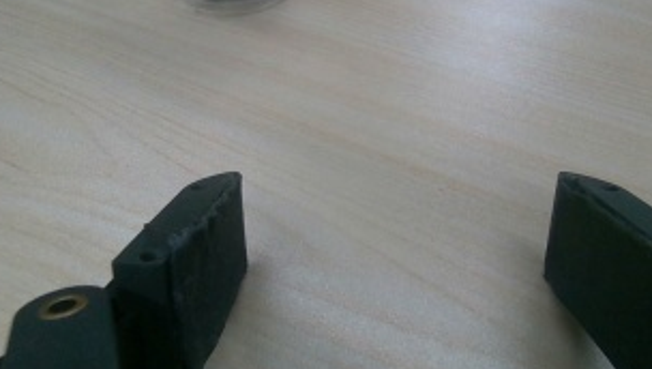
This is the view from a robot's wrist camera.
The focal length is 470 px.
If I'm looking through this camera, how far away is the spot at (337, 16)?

Somewhere near 16.3cm.

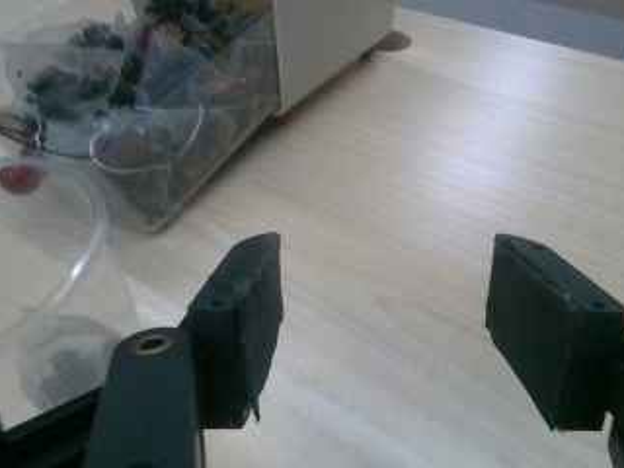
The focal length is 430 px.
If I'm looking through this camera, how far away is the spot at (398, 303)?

Somewhere near 20.0cm.

